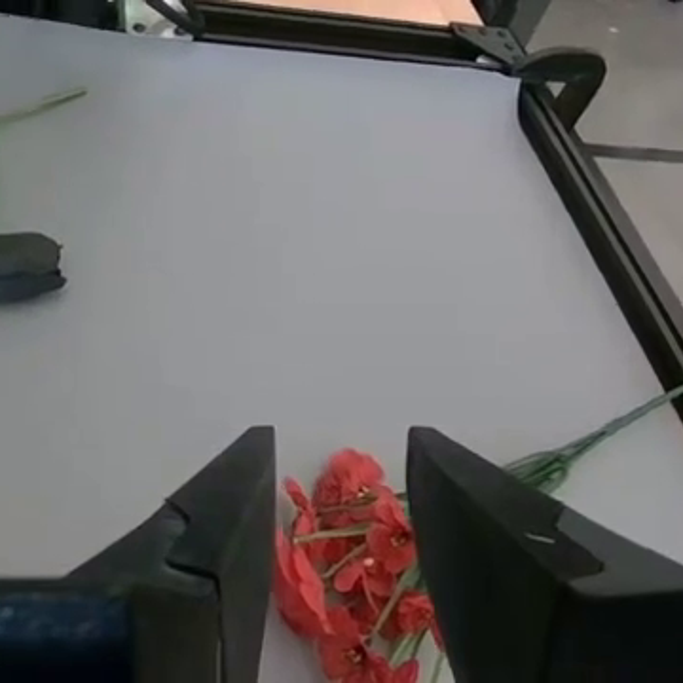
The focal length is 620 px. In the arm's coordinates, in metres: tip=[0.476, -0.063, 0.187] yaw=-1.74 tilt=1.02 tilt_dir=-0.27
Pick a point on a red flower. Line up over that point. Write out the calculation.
Red flower: at (296, 579)
Going straight down, the gripper lands at: (241, 659)
Offset right in the picture ≈ 0.017 m
Offset up in the picture ≈ 0.022 m
Picture right, in the arm's axes = (cos(yaw), sin(yaw)) = (cos(-1.74), sin(-1.74)) = (-0.168, -0.986)
Picture up, in the arm's axes = (-sin(yaw), cos(yaw)) = (0.986, -0.168)
Move = offset right × picture right + offset up × picture up = 0.017 × (-0.168, -0.986) + 0.022 × (0.986, -0.168) = (0.019, -0.020) m
New position = tip + move = (0.476, -0.063) + (0.019, -0.020) = (0.495, -0.083) m
Distance to move = √(0.019² + (-0.020)²) = 0.028 m
Lined up already (within 0.02 m)? 0.028 ≥ 0.02, so no
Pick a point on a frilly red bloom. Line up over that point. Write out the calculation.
Frilly red bloom: at (389, 534)
Going straight down, the gripper lands at: (241, 659)
Offset right in the picture ≈ 0.058 m
Offset up in the picture ≈ 0.044 m
Picture right, in the arm's axes = (cos(yaw), sin(yaw)) = (cos(-1.74), sin(-1.74)) = (-0.168, -0.986)
Picture up, in the arm's axes = (-sin(yaw), cos(yaw)) = (0.986, -0.168)
Move = offset right × picture right + offset up × picture up = 0.058 × (-0.168, -0.986) + 0.044 × (0.986, -0.168) = (0.034, -0.065) m
New position = tip + move = (0.476, -0.063) + (0.034, -0.065) = (0.510, -0.128) m
Distance to move = √(0.034² + (-0.065)²) = 0.073 m
Lined up already (within 0.02 m)? 0.073 ≥ 0.02, so no
